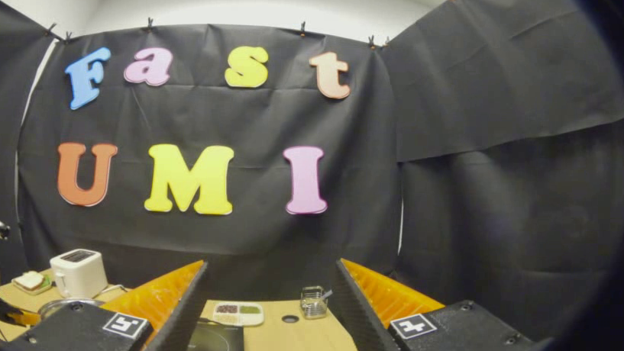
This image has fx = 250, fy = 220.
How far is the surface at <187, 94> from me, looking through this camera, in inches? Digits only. 36.7
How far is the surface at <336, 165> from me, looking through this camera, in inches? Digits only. 40.8
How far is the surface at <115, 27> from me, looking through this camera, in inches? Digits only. 35.6
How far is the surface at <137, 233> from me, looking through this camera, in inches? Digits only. 31.1
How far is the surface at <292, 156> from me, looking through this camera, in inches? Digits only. 39.8
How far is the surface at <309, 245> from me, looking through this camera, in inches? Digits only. 38.9
